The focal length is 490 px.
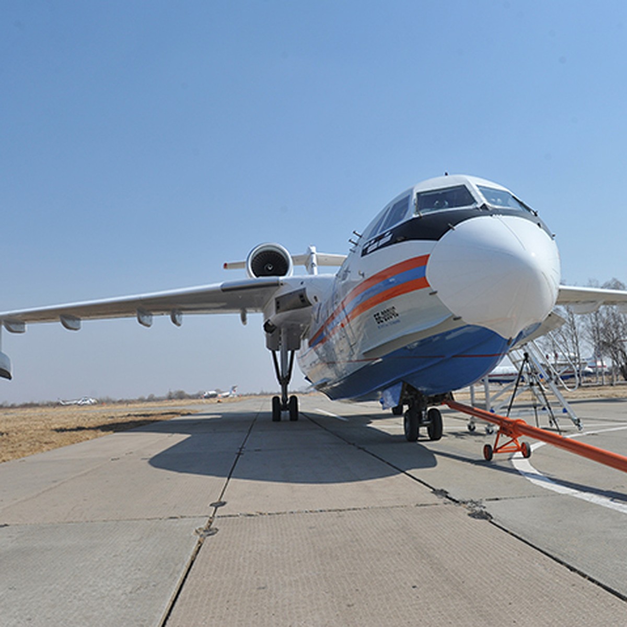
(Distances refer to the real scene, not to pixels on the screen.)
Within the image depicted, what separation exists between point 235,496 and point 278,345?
1044 centimetres

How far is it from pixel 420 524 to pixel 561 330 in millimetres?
52097

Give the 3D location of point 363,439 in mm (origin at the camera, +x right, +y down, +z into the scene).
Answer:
(872, 2204, 8539)

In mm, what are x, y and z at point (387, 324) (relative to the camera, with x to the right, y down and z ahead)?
(967, 139, 6348)

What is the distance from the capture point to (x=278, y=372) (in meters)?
14.7

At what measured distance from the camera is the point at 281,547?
2.92 m

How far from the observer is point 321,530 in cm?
324

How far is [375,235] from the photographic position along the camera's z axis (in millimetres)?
6781

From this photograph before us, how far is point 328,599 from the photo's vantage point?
2.20 m

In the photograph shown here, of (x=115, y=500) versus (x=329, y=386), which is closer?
(x=115, y=500)

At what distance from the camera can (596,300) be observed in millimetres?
13617

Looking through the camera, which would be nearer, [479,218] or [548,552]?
[548,552]

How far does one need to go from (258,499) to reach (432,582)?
213 cm

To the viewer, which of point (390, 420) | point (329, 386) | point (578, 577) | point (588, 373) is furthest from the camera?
point (588, 373)

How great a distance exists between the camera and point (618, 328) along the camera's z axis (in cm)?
4812

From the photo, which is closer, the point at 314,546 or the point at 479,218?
the point at 314,546

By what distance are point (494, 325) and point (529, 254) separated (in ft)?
2.80

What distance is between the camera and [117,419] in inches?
696

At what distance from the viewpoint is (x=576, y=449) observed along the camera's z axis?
14.3 feet

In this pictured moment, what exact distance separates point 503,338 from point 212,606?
171 inches

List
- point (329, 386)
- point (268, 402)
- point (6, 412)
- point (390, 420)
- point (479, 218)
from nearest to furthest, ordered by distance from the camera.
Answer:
point (479, 218) → point (329, 386) → point (390, 420) → point (268, 402) → point (6, 412)

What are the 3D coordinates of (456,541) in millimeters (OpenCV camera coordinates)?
(846, 1342, 2883)

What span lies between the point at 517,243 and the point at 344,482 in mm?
2896
